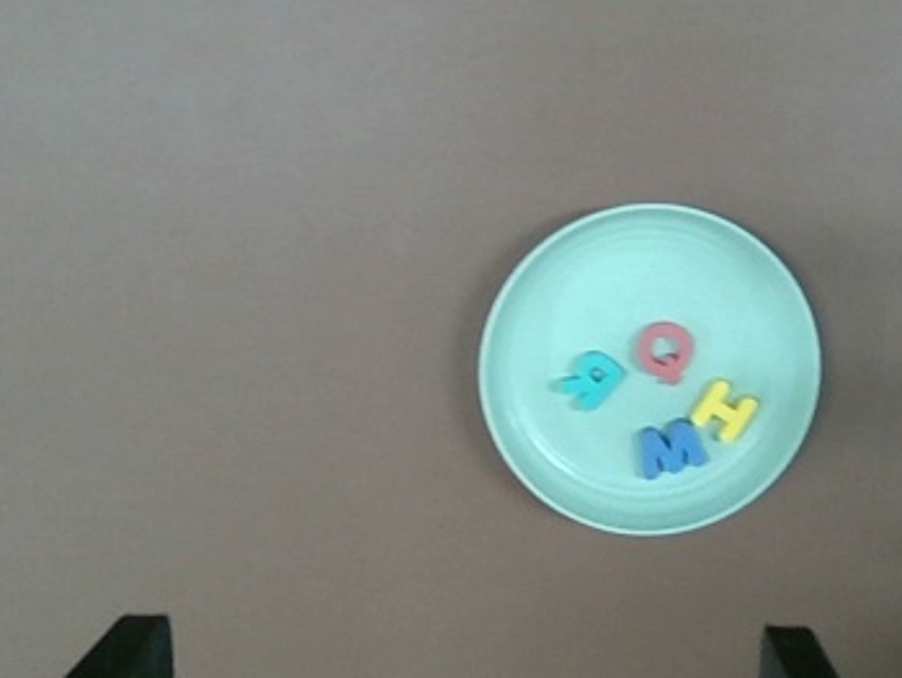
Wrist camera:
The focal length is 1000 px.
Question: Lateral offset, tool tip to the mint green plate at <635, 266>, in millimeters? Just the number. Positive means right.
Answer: 71

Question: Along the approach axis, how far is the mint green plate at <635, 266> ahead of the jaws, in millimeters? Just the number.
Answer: 437

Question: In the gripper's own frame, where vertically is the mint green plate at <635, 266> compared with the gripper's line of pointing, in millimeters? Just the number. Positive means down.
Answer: -42

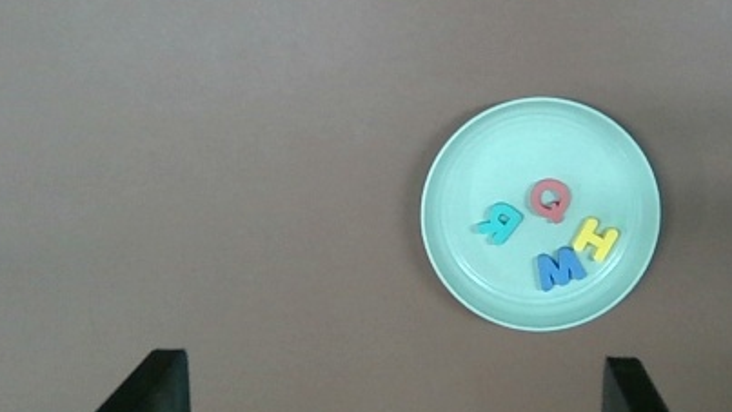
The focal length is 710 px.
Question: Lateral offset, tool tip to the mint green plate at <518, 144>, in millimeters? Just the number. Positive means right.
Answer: 75

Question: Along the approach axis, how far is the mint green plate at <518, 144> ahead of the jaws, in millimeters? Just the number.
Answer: 440

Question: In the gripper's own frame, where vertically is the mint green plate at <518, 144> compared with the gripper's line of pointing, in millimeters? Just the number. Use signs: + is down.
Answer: -8

